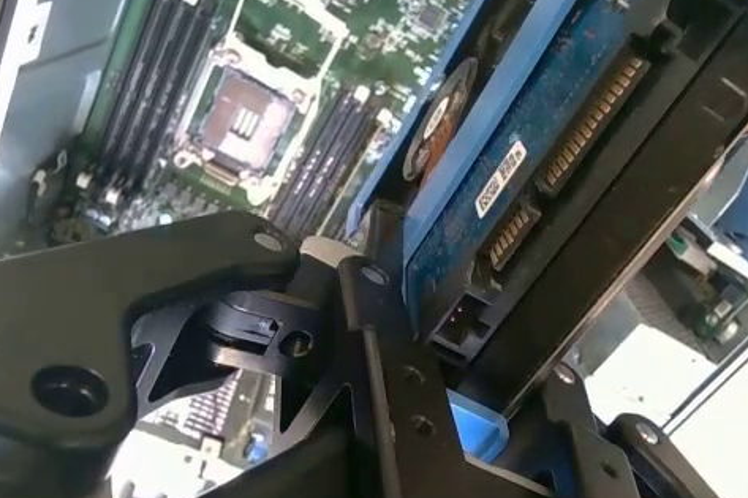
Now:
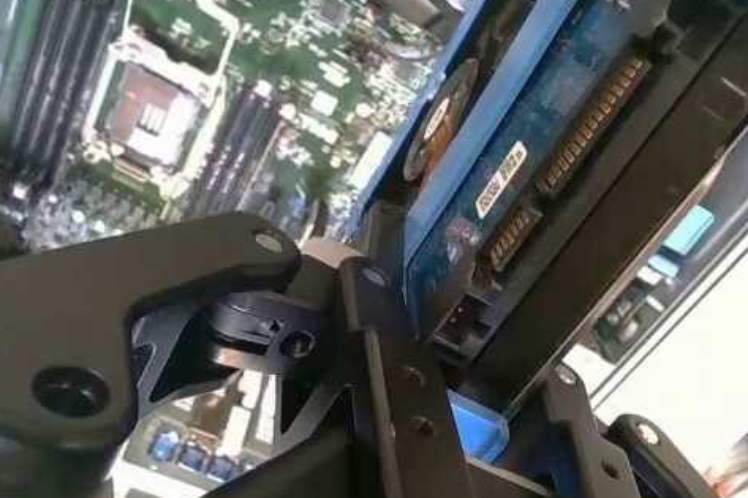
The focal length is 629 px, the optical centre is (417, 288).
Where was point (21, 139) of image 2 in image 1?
[114, 144]
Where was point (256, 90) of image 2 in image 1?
[354, 95]
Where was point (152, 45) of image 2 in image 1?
[252, 50]
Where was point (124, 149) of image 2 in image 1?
[214, 154]
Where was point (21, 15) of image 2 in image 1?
[124, 22]
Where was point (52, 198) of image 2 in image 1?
[140, 202]
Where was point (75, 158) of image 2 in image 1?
[165, 163]
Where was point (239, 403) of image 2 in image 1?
hidden
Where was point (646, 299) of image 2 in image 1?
out of view
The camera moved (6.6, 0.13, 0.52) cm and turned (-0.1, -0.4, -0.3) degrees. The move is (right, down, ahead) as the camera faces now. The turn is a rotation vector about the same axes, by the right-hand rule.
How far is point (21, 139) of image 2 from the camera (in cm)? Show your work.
In image 1: (114, 144)
Lens distortion: small
Without the rotation = (114, 144) rotated by (0.1, 0.4, 0.3) degrees = (120, 142)
Parallax in x = 120 - 21 = 99 px
Pixels from centre = 120 - 417 = -297 px
Depth = (focal length * move right - pixels from centre * move ahead) / parallax = (629 * 6.6 - (-297) * 0.52) / 99 = (4151.4 - (-154.44)) / 99 = 4305.84 / 99 = 43.5 cm
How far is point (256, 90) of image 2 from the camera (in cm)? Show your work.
In image 1: (354, 95)
Lens distortion: small
Without the rotation = (354, 95) rotated by (0.1, 0.4, 0.3) degrees = (359, 94)
Parallax in x = 359 - 256 = 103 px
Pixels from centre = 359 - 417 = -58 px
Depth = (focal length * move right - pixels from centre * move ahead) / parallax = (629 * 6.6 - (-58) * 0.52) / 103 = (4151.4 - (-30.16)) / 103 = 4181.56 / 103 = 40.6 cm
